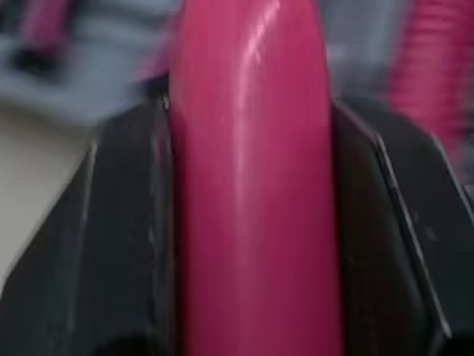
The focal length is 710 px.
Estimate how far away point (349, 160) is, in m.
0.08
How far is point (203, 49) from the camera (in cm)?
8.7
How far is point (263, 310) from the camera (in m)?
0.07
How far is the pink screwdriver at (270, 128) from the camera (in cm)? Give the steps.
Real span ≈ 1.9 cm
Opposite edges: (172, 131), (331, 127)
Apparent span = sqrt((331 - 172)^2 + (131 - 127)^2) = 159 px
Distance from the camera = focal length * real span / apparent span = 710 * 1.9 / 159 = 8.5 cm
